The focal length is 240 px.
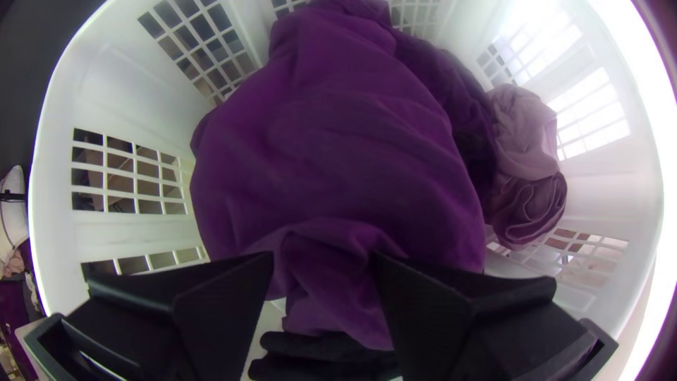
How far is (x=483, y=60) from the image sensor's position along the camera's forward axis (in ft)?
0.890

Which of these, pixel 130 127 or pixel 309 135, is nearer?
pixel 309 135

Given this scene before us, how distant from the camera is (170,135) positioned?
10.00 inches

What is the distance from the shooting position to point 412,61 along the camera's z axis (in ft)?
0.808

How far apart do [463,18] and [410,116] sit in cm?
27.8

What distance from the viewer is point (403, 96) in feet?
0.509

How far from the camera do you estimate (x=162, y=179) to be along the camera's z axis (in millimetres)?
234

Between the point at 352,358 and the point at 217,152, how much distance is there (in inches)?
7.33

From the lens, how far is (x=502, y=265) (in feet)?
0.664

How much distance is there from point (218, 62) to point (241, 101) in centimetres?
12.3

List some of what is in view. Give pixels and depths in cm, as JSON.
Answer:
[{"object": "white laundry basket", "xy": [126, 92], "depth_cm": 18.0}, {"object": "pink garment", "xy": [522, 133], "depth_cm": 19.9}, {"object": "purple garment", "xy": [331, 147], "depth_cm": 14.8}]

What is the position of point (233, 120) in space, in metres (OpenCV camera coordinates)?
(-0.068, -0.058, 0.174)

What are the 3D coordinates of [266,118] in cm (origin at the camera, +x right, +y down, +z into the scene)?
(-4.1, -5.8, 17.3)

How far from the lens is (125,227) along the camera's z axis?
16.5 centimetres

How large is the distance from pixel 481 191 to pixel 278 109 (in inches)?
8.90

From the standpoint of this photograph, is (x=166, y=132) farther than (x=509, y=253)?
Yes

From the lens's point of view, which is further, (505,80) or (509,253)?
(505,80)

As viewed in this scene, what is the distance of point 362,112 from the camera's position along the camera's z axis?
143 millimetres
